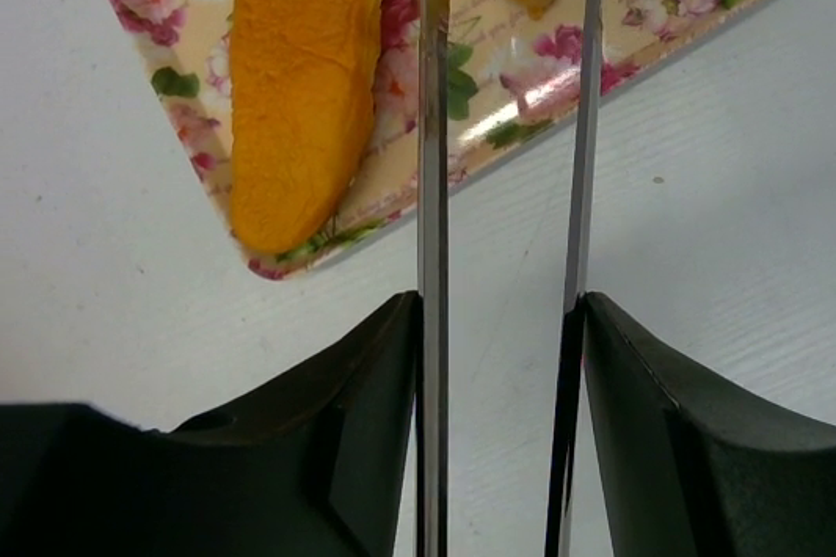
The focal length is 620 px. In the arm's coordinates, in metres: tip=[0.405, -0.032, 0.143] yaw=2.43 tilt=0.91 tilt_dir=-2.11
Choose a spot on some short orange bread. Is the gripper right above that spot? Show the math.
Short orange bread: pixel (306, 24)
Where the gripper would land: (565, 249)
Offset right in the image ≈ -0.101 m
Offset up in the image ≈ 0.095 m
Image right, in the arm's axes = (cos(yaw), sin(yaw)) = (cos(2.43), sin(2.43)) = (-0.757, 0.653)
Image up, in the arm's axes = (-sin(yaw), cos(yaw)) = (-0.653, -0.757)
Move = offset right × image right + offset up × image up = -0.101 × (-0.757, 0.653) + 0.095 × (-0.653, -0.757) = (0.014, -0.138) m
Target = tip + move = (0.405, -0.032) + (0.014, -0.138) = (0.419, -0.170) m
Length of the move = √(0.014² + (-0.138)²) = 0.139 m
Lined up (within 0.02 m)? 0.139 ≥ 0.02, so no
